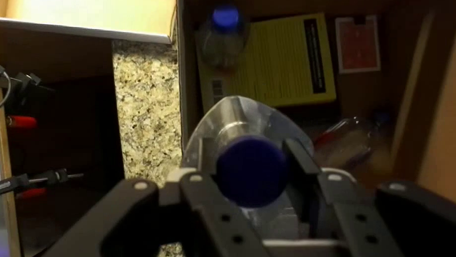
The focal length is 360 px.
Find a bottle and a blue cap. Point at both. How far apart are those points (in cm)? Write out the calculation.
Bottle: pixel (223, 36), depth ≈ 41.2 cm
Blue cap: pixel (225, 16), depth ≈ 40.8 cm
Difference in the image plane ≈ 2.2 cm
Depth difference = 41.2 - 40.8 = 0.4 cm
Total distance = √(difference in the image plane² + depth difference²) = √(2.2² + 0.4²) = 2.2 cm
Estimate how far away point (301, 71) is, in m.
0.575
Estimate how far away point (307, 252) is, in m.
0.094
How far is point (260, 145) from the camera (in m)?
0.147
